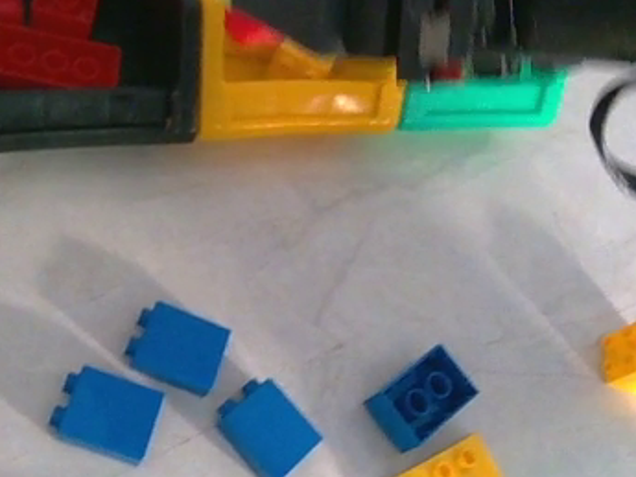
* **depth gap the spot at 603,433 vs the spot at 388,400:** 7 centimetres
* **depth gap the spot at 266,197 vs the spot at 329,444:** 5 centimetres
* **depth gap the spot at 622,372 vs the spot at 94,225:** 7 centimetres
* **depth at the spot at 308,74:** 42 centimetres
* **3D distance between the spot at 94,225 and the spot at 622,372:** 31 centimetres
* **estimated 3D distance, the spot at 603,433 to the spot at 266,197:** 23 centimetres
